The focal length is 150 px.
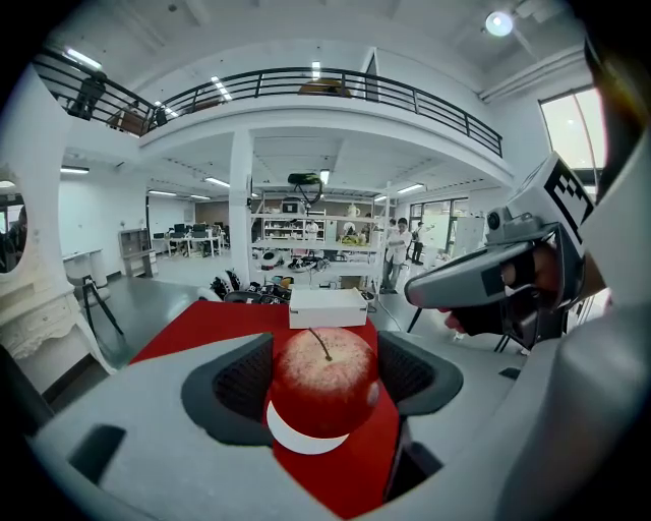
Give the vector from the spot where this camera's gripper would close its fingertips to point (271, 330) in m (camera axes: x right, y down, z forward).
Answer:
(-0.176, 0.169, 0.327)

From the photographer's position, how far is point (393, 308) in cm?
194.9

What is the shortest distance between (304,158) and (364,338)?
3.937 metres

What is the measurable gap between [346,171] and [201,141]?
3538 millimetres

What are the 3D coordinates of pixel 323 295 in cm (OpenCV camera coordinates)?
(-0.5, 13.0, 52.9)

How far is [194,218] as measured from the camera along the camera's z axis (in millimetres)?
5441

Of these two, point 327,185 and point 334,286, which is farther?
point 334,286

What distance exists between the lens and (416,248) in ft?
18.527

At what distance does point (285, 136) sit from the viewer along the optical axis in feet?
7.448

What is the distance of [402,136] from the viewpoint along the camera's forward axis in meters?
1.741

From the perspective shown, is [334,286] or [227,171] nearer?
[334,286]

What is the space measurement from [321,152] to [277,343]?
3.619 metres

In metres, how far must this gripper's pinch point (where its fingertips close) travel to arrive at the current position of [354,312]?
0.379

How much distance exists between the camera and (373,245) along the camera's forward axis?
2330 mm

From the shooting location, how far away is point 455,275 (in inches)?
3.86

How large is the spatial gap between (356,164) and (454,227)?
3.935m

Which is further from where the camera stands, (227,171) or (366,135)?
(227,171)

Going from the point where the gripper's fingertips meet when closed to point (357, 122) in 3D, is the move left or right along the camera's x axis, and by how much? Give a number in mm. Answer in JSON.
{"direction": "right", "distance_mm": 432}

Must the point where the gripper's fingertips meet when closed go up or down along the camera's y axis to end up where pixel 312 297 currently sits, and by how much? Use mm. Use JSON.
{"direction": "down", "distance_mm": 78}

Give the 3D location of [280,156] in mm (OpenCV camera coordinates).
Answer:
(-1051, -2393, 3117)

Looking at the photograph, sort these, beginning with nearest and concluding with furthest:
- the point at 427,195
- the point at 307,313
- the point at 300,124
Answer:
1. the point at 307,313
2. the point at 300,124
3. the point at 427,195

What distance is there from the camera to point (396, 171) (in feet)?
11.937

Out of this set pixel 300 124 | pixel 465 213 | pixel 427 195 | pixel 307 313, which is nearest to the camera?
pixel 307 313

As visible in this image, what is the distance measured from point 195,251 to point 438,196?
9585mm

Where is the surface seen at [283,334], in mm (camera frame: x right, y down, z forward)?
(-126, 227, 424)

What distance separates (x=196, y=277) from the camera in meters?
2.997

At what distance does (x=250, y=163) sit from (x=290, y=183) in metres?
0.723
